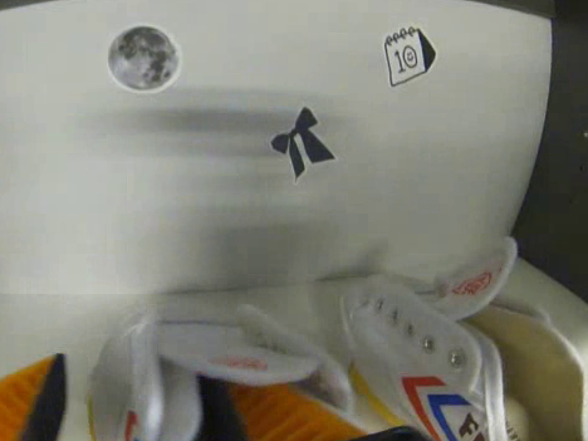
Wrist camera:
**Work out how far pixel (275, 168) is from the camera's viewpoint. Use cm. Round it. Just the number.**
25

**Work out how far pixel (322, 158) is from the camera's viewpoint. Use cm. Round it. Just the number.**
25

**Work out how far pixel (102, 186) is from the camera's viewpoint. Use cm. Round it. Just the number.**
22

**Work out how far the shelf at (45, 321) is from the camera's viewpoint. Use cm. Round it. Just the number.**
22

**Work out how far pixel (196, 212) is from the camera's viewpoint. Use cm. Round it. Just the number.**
25

